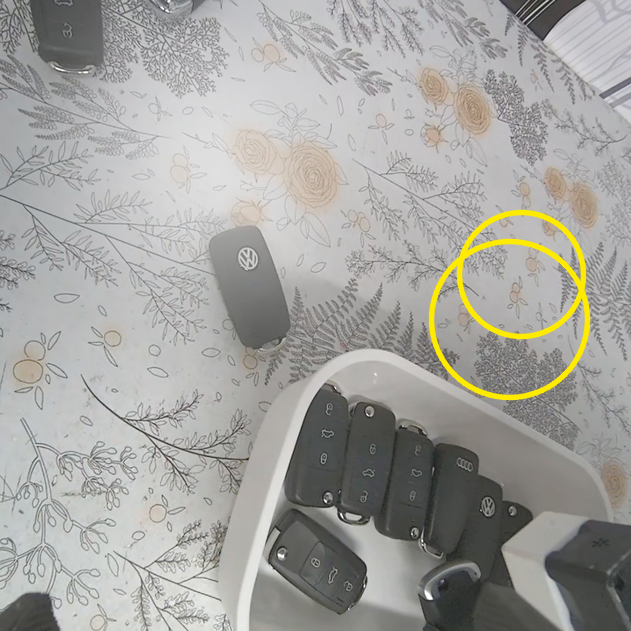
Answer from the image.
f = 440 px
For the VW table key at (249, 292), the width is 3.6 cm.
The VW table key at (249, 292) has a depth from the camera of 25.0 cm.
